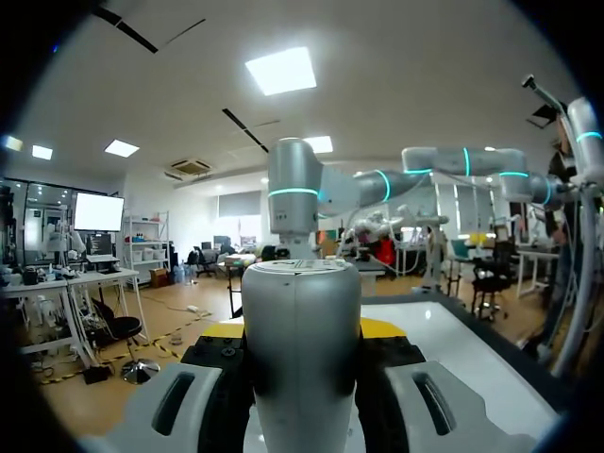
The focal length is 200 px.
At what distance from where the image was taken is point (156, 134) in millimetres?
2063

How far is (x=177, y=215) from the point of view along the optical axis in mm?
4522

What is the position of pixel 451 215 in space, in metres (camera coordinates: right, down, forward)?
(3.731, -0.462, 4.168)

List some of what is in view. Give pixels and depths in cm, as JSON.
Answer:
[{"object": "probe", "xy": [302, 349], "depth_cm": 6.7}]

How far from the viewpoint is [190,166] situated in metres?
3.52

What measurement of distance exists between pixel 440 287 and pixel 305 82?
2.71 meters

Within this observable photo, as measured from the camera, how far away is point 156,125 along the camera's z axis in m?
1.84

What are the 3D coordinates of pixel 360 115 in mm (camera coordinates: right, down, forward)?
(723, -1607, 2314)

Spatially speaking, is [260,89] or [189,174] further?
[189,174]

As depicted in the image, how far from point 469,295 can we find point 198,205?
6.71m

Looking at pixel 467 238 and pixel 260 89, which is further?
pixel 467 238

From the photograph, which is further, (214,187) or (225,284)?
(214,187)

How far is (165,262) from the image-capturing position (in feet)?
12.81

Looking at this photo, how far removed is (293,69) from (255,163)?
2792 millimetres

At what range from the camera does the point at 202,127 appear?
2276 millimetres

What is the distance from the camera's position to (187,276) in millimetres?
4289

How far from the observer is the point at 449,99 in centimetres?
156.4

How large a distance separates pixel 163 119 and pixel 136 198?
2522mm
